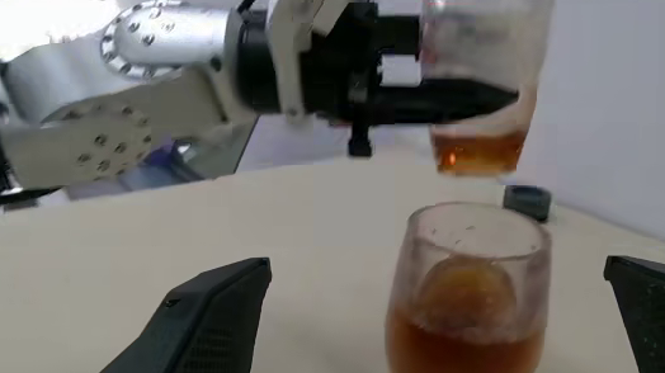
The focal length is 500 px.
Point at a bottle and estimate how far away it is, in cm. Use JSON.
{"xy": [489, 0], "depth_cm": 22.0}
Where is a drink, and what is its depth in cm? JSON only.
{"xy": [463, 359], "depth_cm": 19.6}
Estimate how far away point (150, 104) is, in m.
0.249
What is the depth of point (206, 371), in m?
0.070
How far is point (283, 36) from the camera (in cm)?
22.1
